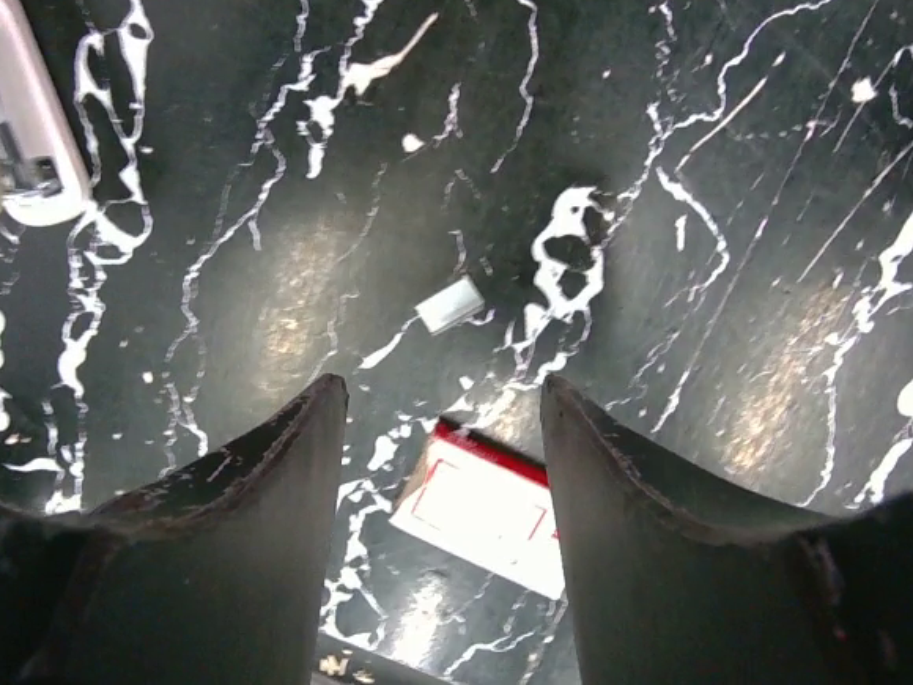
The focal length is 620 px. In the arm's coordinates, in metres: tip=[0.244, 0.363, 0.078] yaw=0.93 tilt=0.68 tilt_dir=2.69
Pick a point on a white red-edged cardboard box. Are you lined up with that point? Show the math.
White red-edged cardboard box: pixel (476, 499)
Going straight down, the gripper lands at: (477, 331)
Gap right in the picture: about 0.001 m
Gap up in the picture: about -0.059 m
Picture right, in the arm's axes = (cos(yaw), sin(yaw)) = (cos(0.93), sin(0.93)) = (0.598, 0.802)
Picture up, in the arm's axes = (-sin(yaw), cos(yaw)) = (-0.802, 0.598)
Move = gap right * picture right + gap up * picture up = 0.001 * (0.598, 0.802) + (-0.059) * (-0.802, 0.598) = (0.048, -0.034) m
Target = tip + move = (0.244, 0.363) + (0.048, -0.034) = (0.292, 0.329) m
Distance to move = sqrt(0.048^2 + (-0.034)^2) = 0.059 m
Lined up (within 0.02 m)? 0.059 >= 0.02, so no
